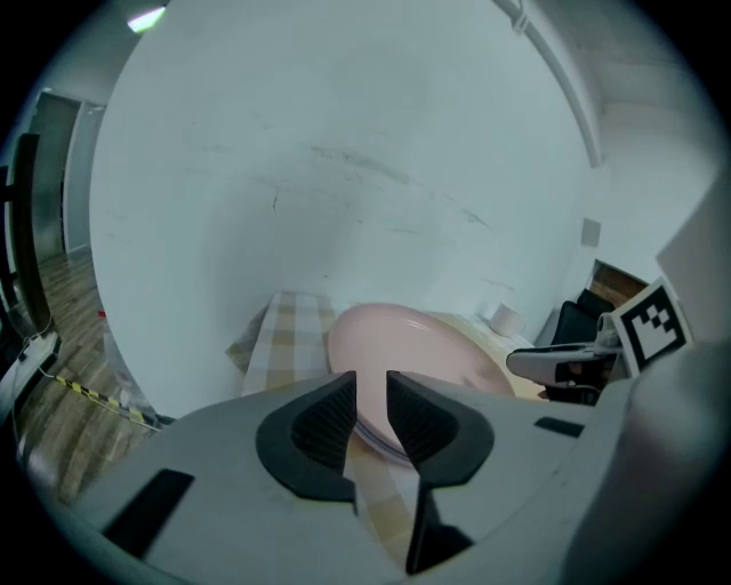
- Please report the distance between the lens and point (443, 313).
- About 498 millimetres.
- Could you work out the distance between point (327, 184) and point (417, 174)?
- About 190 millimetres.
- Distance, point (266, 223) to point (279, 208)?
- About 36 millimetres.
- How long would a straight line from point (443, 313) to point (391, 155) be?
- About 437 millimetres.
